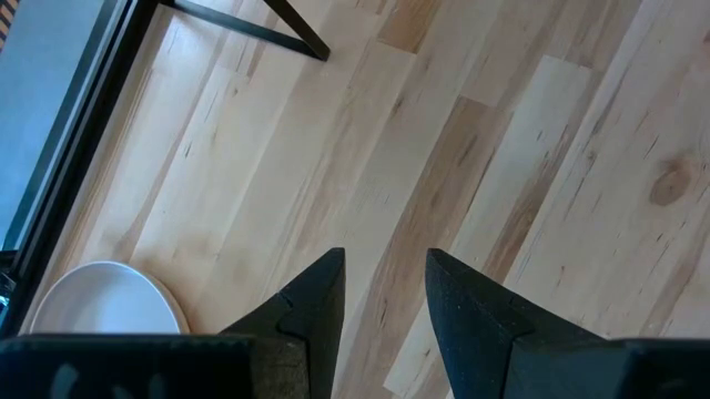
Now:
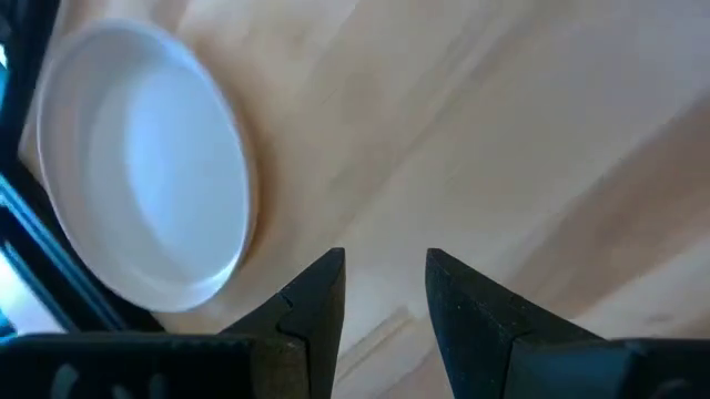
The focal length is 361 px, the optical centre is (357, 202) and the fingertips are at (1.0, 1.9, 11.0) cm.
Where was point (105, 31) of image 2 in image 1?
[83, 270]
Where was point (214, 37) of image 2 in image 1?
[154, 257]
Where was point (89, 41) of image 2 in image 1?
[71, 278]
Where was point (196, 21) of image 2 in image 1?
[142, 251]
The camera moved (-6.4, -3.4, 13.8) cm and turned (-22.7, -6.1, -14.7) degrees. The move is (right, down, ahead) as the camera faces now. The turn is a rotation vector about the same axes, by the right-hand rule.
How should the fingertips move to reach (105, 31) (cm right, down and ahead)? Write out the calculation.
In image 1: (83, 270)
Lens distortion: small, but there's too little parallax to triangulate reliably
Depth ≈ 21.5 cm
Right of the camera ≈ -15.2 cm
Down from the camera ≈ -10.4 cm
Offset = (right, down, depth) − fingertips = (-15.2, -10.4, 21.5) − (1.0, 1.9, 11.0) = (-16.2, -12.3, 10.5) cm
Between the fingers? no
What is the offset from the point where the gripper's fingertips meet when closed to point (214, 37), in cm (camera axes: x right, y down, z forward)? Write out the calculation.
In image 1: (154, 257)
Lens distortion: small, but there's too little parallax to triangulate reliably
Depth ≈ 21.0 cm
Right of the camera ≈ -8.4 cm
Down from the camera ≈ -9.8 cm
Offset = (right, down, depth) − fingertips = (-8.4, -9.8, 21.0) − (1.0, 1.9, 11.0) = (-9.4, -11.7, 10.0) cm
Between the fingers? no
